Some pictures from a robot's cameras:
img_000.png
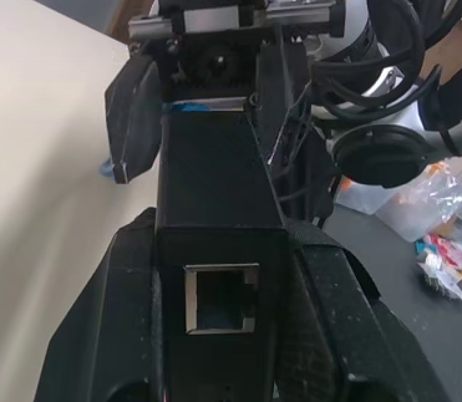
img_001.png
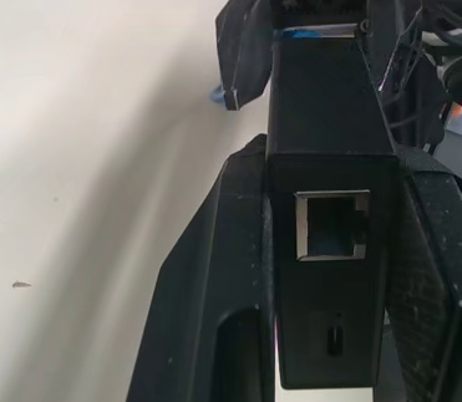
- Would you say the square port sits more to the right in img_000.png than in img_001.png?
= no
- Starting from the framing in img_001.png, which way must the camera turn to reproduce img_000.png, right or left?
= right
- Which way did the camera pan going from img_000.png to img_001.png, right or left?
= left
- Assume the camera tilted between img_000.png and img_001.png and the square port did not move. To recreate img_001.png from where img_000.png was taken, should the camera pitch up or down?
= down
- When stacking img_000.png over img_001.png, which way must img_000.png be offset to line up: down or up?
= up
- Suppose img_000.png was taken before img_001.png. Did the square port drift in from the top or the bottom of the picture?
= the bottom
